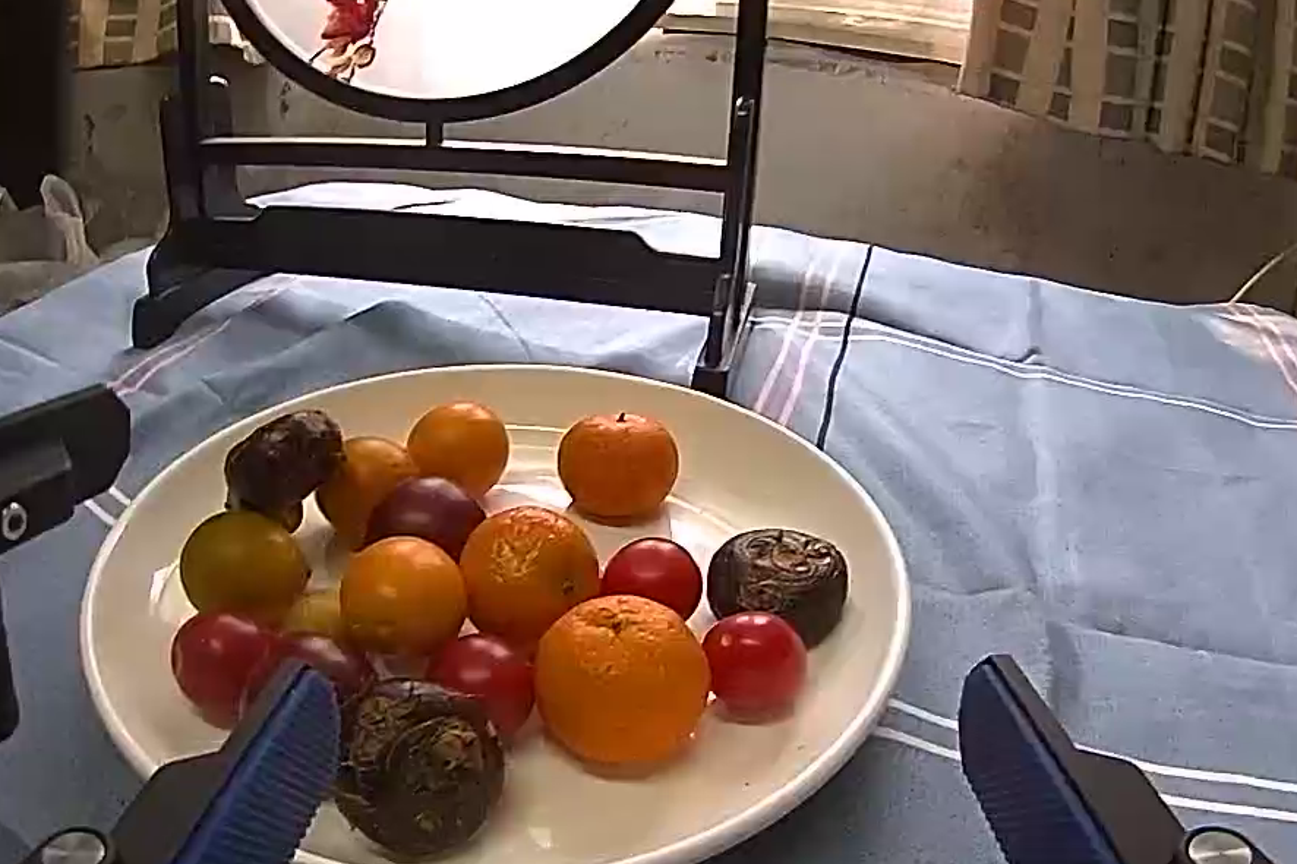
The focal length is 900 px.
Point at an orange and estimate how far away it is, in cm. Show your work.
Position in the image: (617, 669)
Opposite edges: (535, 682), (709, 682)
Span in the image = 709 − 535 = 174 px
Actual span ≈ 4.4 cm
Distance = focal length × actual span ÷ span in the image = 900 × 4.4 ÷ 174 = 22.8 cm
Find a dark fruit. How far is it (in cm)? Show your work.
Position in the image: (772, 570)
Opposite edges: (713, 557), (845, 601)
Span in the image = √((845 − 713)² + (601 − 557)²) = 139 px
Actual span ≈ 4.3 cm
Distance = focal length × actual span ÷ span in the image = 900 × 4.3 ÷ 139 = 27.8 cm
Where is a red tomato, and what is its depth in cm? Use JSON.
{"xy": [756, 649], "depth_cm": 23.6}
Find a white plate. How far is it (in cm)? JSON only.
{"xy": [568, 835], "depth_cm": 20.6}
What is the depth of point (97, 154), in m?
1.38
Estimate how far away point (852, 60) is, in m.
1.03
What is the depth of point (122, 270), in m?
0.56
